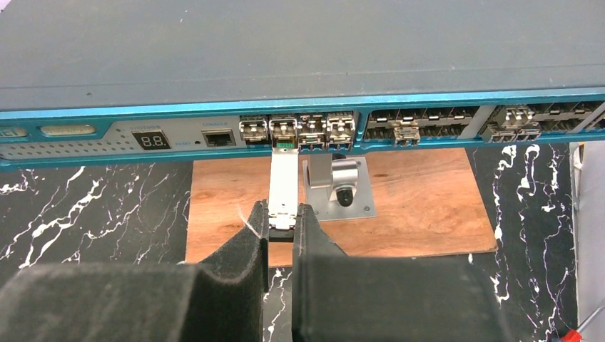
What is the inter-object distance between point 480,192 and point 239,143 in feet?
1.471

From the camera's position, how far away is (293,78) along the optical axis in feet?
0.512

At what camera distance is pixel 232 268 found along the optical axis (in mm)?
73

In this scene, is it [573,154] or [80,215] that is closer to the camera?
[80,215]

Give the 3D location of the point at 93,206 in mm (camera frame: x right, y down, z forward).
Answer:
(-313, 49, 457)

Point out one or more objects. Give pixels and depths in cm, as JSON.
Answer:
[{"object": "brown wooden board", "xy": [422, 193], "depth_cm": 47.0}, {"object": "plug", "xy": [283, 179], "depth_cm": 14.7}, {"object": "socket", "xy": [283, 130], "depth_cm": 15.4}, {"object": "small metal bracket", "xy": [335, 188], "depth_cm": 41.7}]

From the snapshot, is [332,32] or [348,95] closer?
[348,95]

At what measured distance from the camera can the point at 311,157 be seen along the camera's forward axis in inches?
14.64

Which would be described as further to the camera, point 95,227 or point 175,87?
point 95,227

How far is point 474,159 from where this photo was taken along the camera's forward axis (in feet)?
1.679

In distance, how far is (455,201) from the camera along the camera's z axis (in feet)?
1.528

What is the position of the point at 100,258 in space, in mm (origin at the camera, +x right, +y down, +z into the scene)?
(-282, 117, 426)

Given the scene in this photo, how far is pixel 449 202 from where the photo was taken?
465 mm

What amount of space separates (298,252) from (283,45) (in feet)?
0.411

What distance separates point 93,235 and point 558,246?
0.679 meters

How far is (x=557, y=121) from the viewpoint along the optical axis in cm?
17.6

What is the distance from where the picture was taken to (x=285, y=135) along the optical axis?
6.18 inches

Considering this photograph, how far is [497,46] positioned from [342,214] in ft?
1.018
